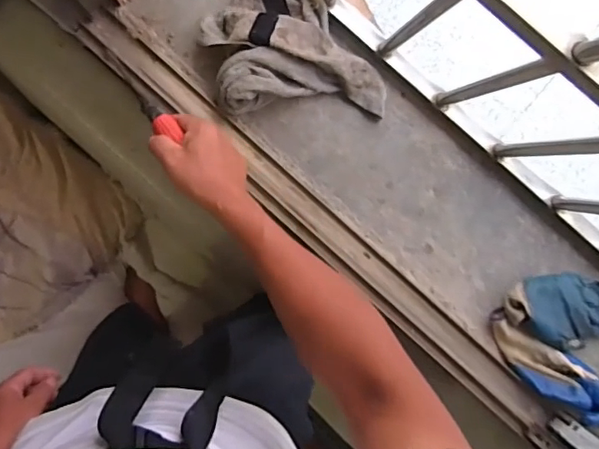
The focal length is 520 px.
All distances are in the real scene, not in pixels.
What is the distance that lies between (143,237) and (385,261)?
0.72 m

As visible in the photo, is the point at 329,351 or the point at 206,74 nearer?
the point at 329,351

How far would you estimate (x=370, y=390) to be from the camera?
43.7 centimetres

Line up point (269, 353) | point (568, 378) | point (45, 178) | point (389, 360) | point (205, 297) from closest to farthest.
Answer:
1. point (389, 360)
2. point (269, 353)
3. point (568, 378)
4. point (45, 178)
5. point (205, 297)

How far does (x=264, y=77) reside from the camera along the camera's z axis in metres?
0.64

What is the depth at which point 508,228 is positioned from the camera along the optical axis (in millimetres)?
764

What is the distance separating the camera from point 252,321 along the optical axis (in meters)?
0.69

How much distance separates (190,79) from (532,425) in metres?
0.64

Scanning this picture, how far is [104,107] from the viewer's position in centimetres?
86.3

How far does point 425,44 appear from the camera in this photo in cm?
168.6

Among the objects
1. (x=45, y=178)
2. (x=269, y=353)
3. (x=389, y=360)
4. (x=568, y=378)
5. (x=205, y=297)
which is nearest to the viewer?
(x=389, y=360)

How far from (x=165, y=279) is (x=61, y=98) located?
20.20 inches

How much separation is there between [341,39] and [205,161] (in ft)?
1.01

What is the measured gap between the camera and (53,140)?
106.0 cm

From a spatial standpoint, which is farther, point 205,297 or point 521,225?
point 205,297

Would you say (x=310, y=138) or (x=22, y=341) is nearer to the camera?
(x=310, y=138)

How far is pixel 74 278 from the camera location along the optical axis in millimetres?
1122

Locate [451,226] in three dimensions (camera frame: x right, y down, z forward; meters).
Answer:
(0.203, -0.003, 0.750)

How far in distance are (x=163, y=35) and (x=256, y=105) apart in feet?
0.54

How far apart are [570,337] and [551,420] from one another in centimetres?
10.8

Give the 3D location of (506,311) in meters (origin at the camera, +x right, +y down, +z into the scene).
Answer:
(0.268, 0.109, 0.754)

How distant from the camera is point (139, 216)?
4.084 feet

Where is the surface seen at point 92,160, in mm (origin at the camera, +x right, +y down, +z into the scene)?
(-471, -145, 1135)
